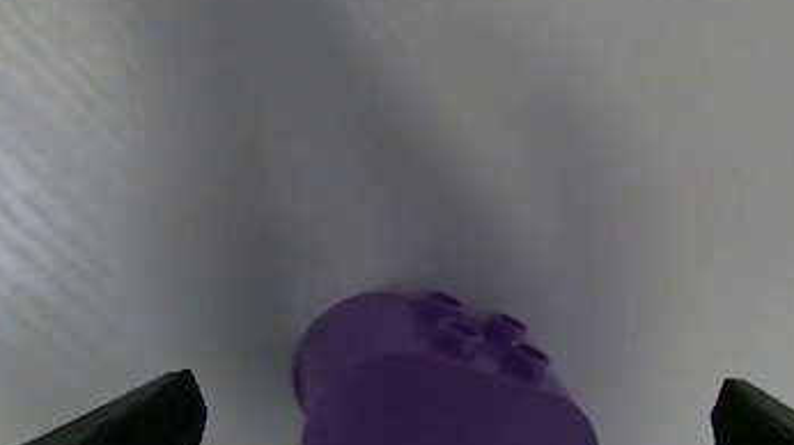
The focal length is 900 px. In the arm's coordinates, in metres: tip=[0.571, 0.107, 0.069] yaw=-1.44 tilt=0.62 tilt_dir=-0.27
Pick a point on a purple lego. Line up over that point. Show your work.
Purple lego: pixel (444, 432)
Going straight down, the gripper lands at: (415, 316)
Error right in the image ≈ 0.004 m
Error up in the image ≈ -0.022 m
Image right, in the arm's axes = (cos(yaw), sin(yaw)) = (cos(-1.44), sin(-1.44)) = (0.130, -0.991)
Image up, in the arm's axes = (-sin(yaw), cos(yaw)) = (0.991, 0.130)
Move = error right × image right + error up × image up = 0.004 × (0.130, -0.991) + (-0.022) × (0.991, 0.130) = (-0.021, -0.007) m
New position = tip + move = (0.571, 0.107) + (-0.021, -0.007) = (0.550, 0.100) m
Distance to move = √((-0.021)² + (-0.007)²) = 0.022 m
Lined up before moving (within 0.02 m)? 0.022 ≥ 0.02, so no
